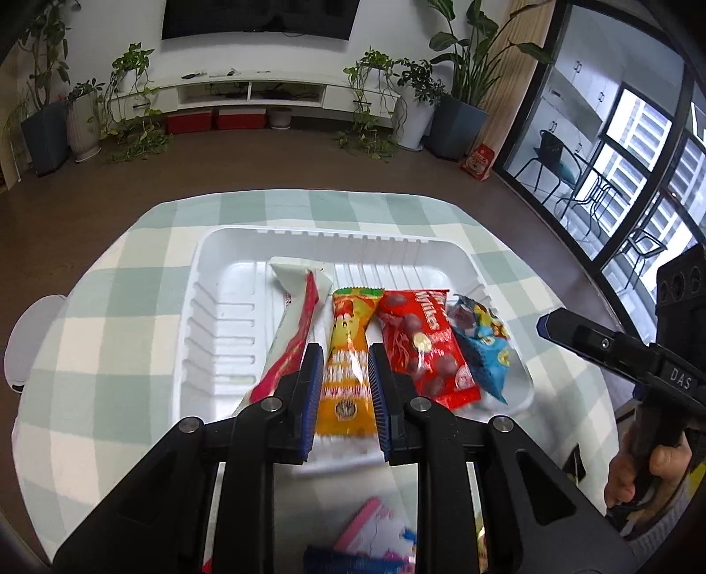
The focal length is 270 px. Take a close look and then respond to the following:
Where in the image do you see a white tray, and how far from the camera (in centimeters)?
(208, 282), 21.8 centimeters

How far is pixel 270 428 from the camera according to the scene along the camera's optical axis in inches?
2.53

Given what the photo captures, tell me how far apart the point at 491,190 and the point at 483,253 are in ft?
7.189

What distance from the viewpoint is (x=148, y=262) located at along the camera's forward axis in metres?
0.230

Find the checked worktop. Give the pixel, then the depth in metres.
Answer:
[110,273], 0.207 metres

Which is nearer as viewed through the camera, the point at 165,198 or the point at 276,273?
the point at 276,273

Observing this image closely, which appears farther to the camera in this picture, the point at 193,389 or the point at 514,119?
the point at 514,119

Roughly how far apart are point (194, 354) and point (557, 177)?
3.229 meters

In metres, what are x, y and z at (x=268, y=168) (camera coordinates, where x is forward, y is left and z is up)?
(1.462, 0.455, 0.681)

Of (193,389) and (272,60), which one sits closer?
(193,389)

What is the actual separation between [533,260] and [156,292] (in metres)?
2.007

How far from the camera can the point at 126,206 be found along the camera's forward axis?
3.399 ft

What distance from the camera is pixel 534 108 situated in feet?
6.029

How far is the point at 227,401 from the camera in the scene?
0.172 m

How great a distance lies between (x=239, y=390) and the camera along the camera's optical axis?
0.592 feet

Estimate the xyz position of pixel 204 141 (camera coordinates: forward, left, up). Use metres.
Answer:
(1.580, 1.016, 1.028)

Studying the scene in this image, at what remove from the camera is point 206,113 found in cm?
152.1

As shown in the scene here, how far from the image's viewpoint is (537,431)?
0.196m

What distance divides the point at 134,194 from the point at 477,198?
7.647 feet
